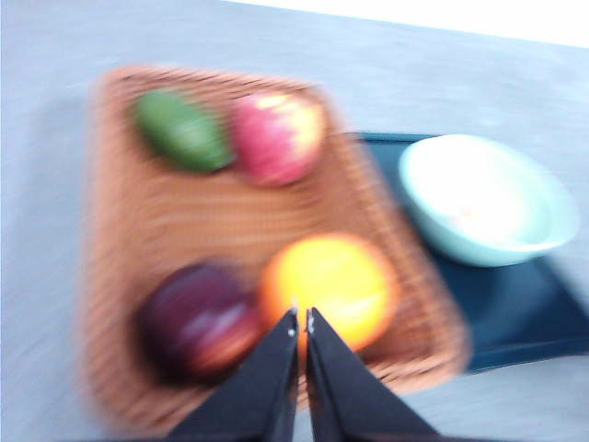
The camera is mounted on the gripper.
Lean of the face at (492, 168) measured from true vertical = 22°
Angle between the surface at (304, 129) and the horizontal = 50°
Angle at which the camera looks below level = 46°
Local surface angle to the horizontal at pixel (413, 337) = 61°
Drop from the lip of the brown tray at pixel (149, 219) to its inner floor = 0.056 m
